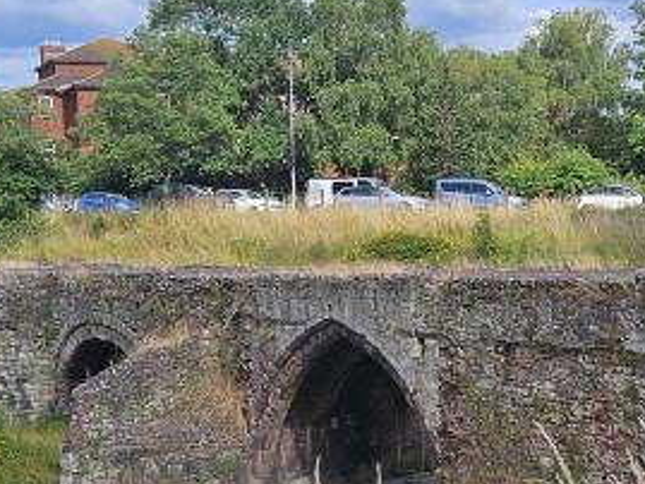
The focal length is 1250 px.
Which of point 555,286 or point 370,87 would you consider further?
point 370,87

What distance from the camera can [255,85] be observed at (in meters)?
39.3

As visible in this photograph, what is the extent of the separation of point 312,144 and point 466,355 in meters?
26.5

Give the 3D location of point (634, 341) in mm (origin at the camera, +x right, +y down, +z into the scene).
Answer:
(2635, 841, 10444)

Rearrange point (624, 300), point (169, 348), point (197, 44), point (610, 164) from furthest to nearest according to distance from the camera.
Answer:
point (610, 164)
point (197, 44)
point (169, 348)
point (624, 300)

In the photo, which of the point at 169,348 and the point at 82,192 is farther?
the point at 82,192

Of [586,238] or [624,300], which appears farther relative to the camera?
[586,238]

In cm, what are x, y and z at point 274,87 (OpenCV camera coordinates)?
(-151, -491, 3986)

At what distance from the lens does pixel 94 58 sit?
2796 inches

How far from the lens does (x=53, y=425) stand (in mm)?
18948

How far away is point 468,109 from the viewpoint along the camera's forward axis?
40.4m

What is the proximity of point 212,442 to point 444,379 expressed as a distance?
3.94 metres

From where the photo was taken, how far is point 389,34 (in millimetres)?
39903

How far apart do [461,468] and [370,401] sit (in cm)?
520

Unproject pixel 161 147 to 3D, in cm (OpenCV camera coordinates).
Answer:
(-473, -278, 3702)

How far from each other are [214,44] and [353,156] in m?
5.94

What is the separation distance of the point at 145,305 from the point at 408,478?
453cm

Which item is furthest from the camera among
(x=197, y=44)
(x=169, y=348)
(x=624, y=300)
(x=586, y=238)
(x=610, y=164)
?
(x=610, y=164)

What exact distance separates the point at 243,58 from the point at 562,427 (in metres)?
29.0

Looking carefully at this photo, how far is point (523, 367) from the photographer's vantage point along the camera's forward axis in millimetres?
11490

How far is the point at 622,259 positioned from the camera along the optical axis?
688 inches

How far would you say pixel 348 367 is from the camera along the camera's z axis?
16.2m

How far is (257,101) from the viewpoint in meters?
39.5
